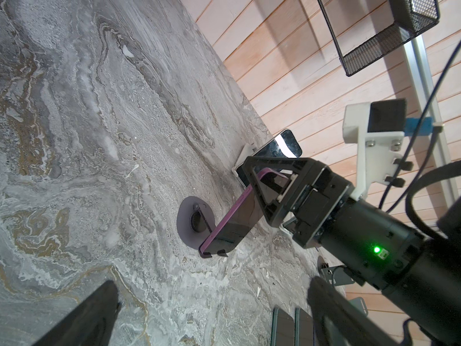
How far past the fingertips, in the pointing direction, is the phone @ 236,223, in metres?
about 0.150 metres
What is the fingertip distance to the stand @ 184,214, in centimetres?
about 23.2 centimetres
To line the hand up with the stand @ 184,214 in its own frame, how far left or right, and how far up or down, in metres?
left by 0.043 metres; down by 0.106 metres
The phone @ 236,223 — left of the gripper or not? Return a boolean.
false
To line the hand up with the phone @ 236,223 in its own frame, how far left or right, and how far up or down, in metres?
right by 0.035 metres; down by 0.082 metres
